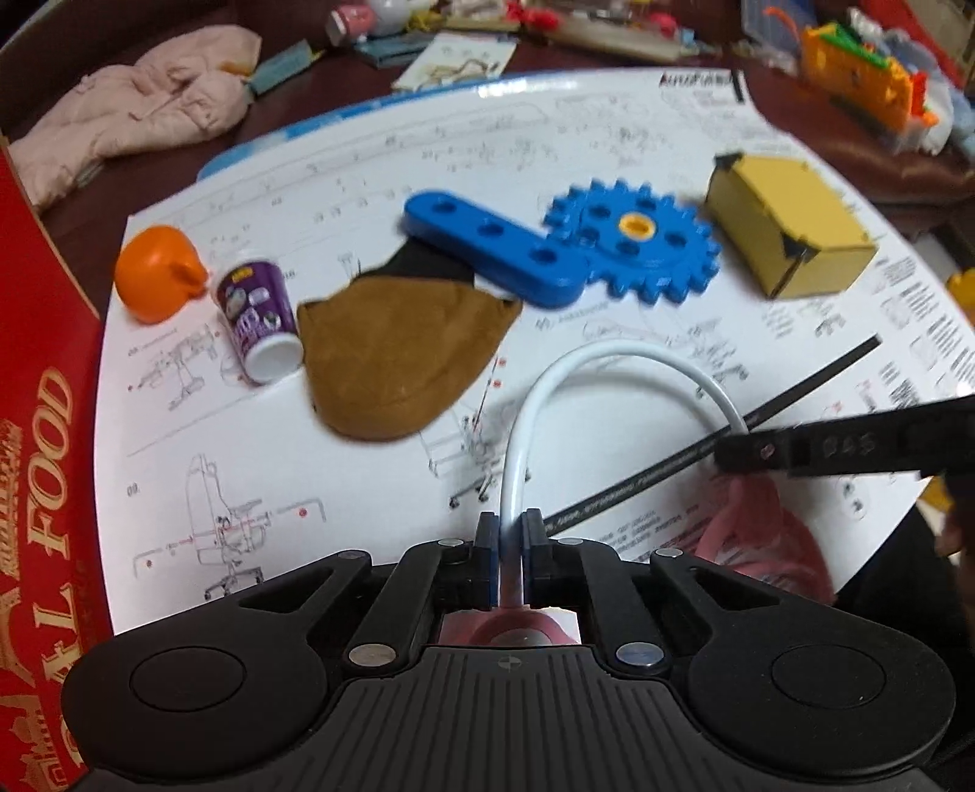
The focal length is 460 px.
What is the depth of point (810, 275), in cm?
25.2
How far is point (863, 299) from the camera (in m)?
0.292
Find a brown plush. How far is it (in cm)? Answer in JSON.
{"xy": [394, 350], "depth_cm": 21.0}
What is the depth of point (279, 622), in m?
0.065
